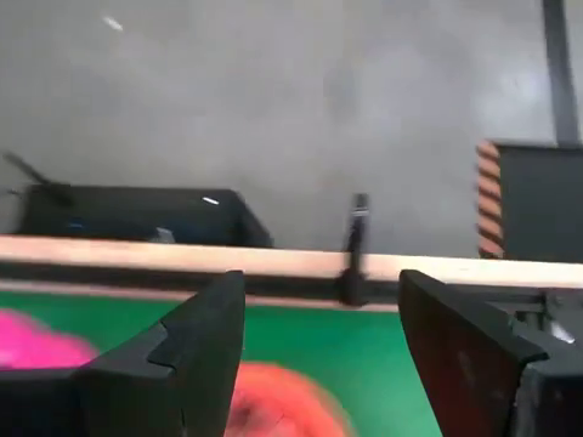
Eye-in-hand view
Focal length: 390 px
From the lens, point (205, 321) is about 7.4 centimeters away.
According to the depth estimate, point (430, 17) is 143.2 centimeters from the camera.
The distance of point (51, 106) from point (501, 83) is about 163.6 centimeters.
